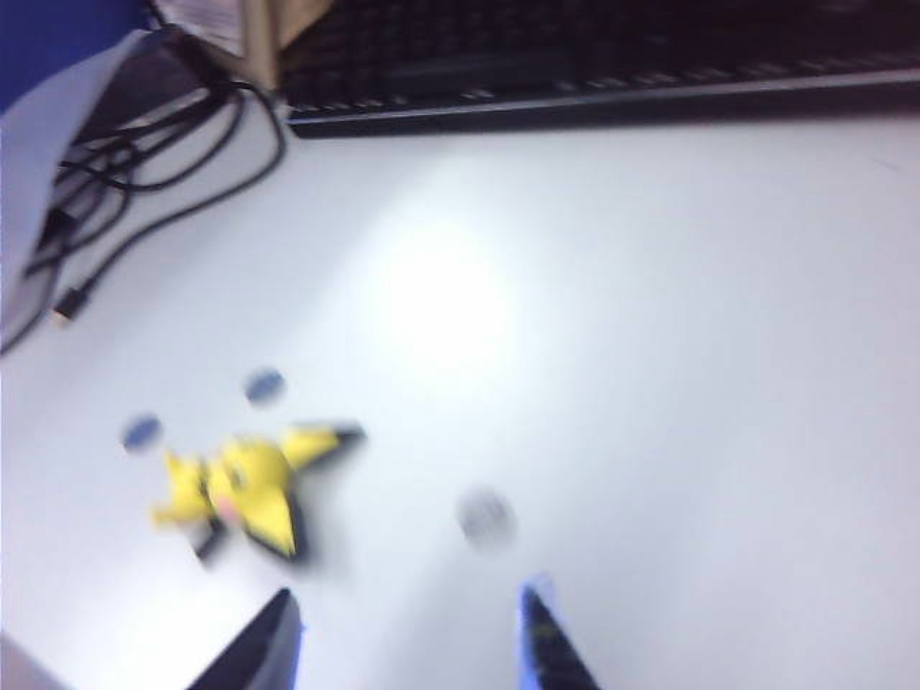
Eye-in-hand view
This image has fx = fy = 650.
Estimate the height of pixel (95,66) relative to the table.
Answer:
Around 5.3 centimetres.
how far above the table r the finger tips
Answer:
Around 12.9 centimetres.
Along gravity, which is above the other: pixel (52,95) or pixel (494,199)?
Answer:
Pixel (52,95).
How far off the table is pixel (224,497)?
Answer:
Around 2.4 centimetres.
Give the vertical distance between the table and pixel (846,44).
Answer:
Around 3.1 centimetres.
